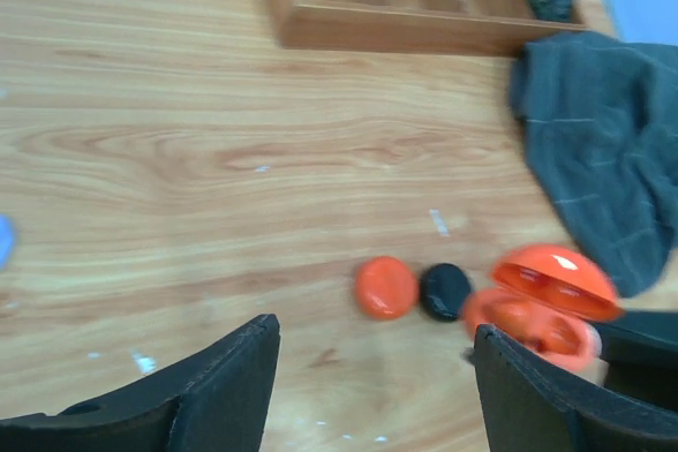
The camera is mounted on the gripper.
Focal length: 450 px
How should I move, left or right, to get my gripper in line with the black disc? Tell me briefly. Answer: Looks like right.
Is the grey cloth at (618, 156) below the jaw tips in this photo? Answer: No.
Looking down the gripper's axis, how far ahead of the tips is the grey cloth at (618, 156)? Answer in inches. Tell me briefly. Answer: 12.8 in more.
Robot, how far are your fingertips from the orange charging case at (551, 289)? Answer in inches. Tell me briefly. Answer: Looks like 2.6 in.
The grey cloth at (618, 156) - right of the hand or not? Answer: yes
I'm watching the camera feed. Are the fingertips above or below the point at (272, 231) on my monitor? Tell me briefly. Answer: The fingertips appear below the point at (272, 231) in the photo.
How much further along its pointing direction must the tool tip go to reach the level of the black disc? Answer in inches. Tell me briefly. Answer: 5.8 in or so.
